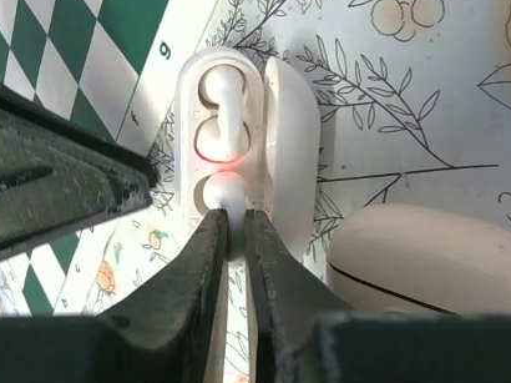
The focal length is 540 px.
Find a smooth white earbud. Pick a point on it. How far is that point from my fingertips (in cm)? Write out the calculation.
Where the fingertips would meet: pixel (236, 223), depth ≈ 14.9 cm
Smooth white earbud: pixel (221, 81), depth ≈ 14.3 cm
Ahead = object depth - fingertip depth = 14.3 - 14.9 = -0.6 cm
Right of the fingertips ≈ -0.4 cm
Down from the fingertips ≈ -3.8 cm
Straight-line distance = √(ahead² + right² + down²) = √((-0.6)² + (-0.4)² + (-3.8)²) = 3.9 cm
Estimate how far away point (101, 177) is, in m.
0.183
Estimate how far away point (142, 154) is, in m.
0.222
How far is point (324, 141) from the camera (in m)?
0.153
